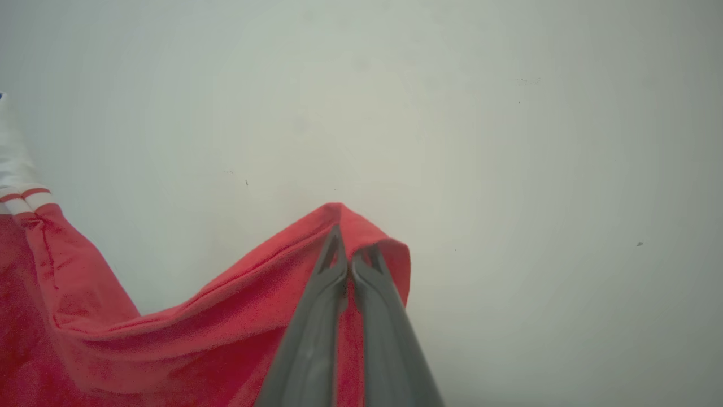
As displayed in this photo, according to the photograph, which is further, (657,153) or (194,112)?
(194,112)

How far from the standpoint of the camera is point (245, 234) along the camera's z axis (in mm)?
518

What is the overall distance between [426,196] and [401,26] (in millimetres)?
226

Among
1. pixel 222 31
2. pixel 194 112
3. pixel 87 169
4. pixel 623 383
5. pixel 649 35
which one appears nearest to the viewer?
pixel 649 35

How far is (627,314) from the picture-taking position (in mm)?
348

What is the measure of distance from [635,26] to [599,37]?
1.46 inches

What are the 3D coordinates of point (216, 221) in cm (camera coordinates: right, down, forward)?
(-28.7, -0.8, 53.4)

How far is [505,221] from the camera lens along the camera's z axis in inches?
14.68

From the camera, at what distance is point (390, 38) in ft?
1.199

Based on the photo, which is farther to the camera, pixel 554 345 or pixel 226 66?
pixel 226 66

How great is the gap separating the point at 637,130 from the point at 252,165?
54.4cm

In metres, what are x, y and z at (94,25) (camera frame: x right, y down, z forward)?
(-0.579, -0.430, 0.549)

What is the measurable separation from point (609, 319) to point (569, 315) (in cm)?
4.8

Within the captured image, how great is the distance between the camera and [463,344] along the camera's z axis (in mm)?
431

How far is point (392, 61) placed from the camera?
1.232 feet

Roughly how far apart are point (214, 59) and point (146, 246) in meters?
0.447

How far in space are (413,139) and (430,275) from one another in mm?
202

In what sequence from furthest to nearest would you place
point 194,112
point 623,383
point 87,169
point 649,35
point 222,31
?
1. point 87,169
2. point 194,112
3. point 222,31
4. point 623,383
5. point 649,35

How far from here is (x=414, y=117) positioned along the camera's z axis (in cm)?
38.1

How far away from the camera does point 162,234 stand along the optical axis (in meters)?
0.599

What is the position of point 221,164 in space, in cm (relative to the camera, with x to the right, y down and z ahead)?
(-25.8, -11.2, 49.8)

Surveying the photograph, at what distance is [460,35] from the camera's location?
34.2 cm

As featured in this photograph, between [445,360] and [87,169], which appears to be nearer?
[445,360]
